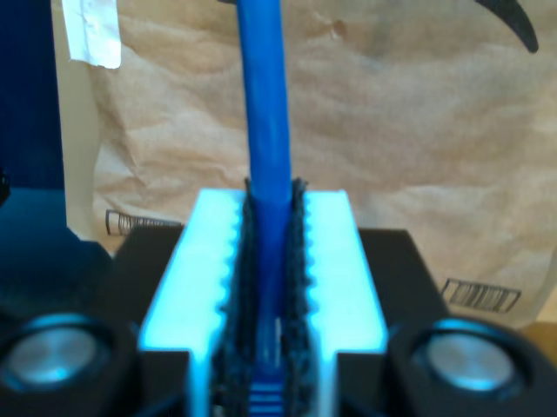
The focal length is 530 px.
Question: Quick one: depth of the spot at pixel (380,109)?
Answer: Around 475 mm.

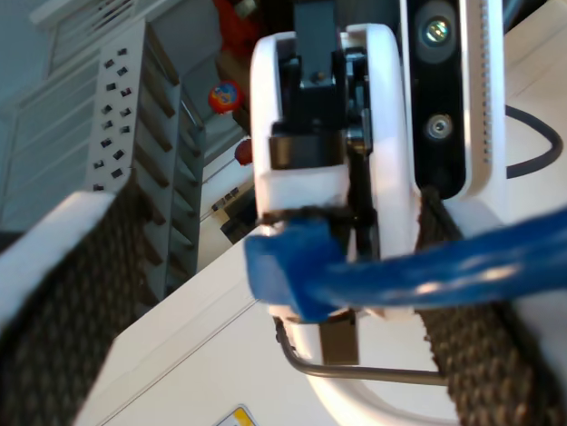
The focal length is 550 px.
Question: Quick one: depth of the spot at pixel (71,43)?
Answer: Around 3715 mm.

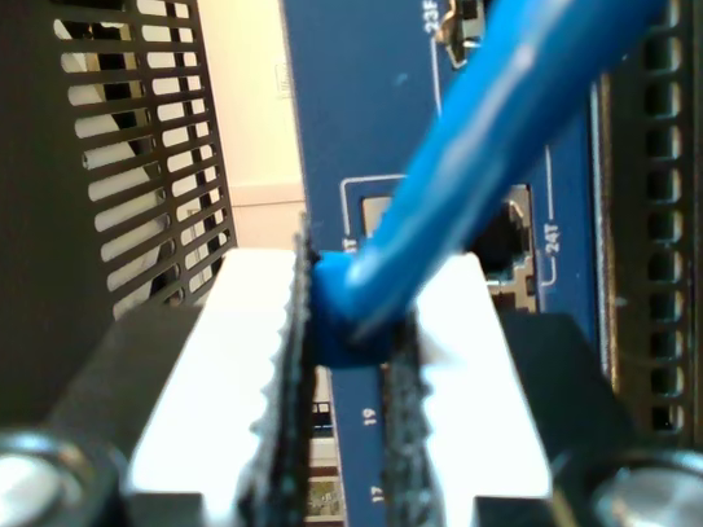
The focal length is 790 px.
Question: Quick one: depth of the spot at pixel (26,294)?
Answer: Around 347 mm.

